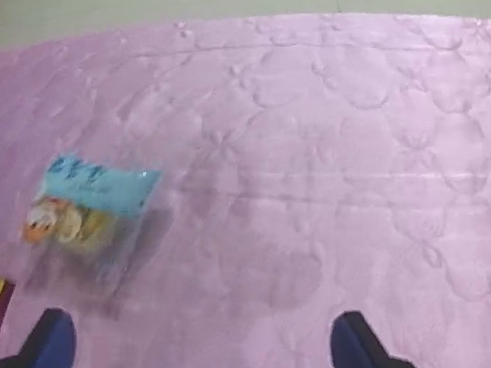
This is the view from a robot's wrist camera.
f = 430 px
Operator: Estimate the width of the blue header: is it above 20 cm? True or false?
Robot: false
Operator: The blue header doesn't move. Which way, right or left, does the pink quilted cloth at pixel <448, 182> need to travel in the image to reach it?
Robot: left
